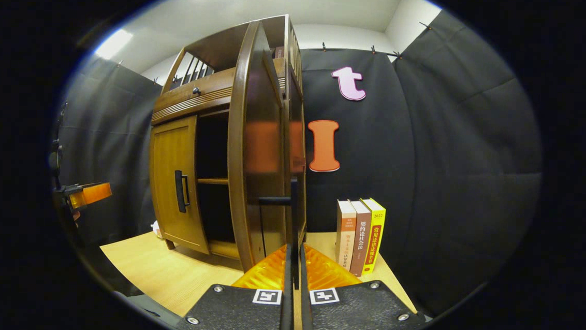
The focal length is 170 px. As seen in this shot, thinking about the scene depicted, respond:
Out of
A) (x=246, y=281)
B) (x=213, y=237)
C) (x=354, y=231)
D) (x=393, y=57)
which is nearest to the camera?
(x=246, y=281)

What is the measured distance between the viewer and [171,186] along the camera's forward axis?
1.553ft

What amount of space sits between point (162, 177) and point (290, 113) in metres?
0.530

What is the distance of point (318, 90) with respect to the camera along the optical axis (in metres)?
0.926

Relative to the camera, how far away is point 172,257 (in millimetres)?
483

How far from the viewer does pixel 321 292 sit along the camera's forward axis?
61 mm

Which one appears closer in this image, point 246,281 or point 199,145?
point 246,281

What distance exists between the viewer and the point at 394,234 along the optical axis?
0.809 meters

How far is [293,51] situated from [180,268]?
1098mm

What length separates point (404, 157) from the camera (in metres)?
0.822

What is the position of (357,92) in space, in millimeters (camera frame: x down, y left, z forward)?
(-509, -399, 888)

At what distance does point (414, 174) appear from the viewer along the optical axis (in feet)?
2.639

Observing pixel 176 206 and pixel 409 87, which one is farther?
pixel 409 87

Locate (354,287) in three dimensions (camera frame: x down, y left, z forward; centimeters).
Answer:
(7.4, -3.3, 6.0)

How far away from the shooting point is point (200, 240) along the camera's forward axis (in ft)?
1.512

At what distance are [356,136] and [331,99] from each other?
297 mm

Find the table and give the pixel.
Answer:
[169,272]

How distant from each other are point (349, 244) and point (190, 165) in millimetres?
567
